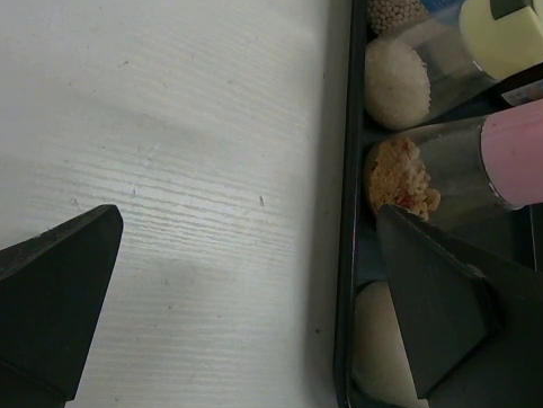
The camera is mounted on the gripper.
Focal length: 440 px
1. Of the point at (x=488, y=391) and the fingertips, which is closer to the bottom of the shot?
The point at (x=488, y=391)
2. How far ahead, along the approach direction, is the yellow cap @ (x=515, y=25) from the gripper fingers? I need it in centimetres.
Roughly 9.8 centimetres
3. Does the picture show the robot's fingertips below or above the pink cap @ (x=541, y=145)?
Below
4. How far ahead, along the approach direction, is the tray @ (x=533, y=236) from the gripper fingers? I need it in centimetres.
Roughly 10.4 centimetres
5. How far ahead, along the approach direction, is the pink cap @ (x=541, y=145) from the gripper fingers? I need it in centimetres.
Roughly 4.4 centimetres
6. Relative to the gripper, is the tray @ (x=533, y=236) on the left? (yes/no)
No
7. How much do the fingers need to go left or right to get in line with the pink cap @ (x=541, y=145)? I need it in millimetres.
Right by 126 millimetres
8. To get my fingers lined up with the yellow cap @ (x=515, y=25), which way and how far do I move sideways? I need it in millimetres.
Right by 124 millimetres
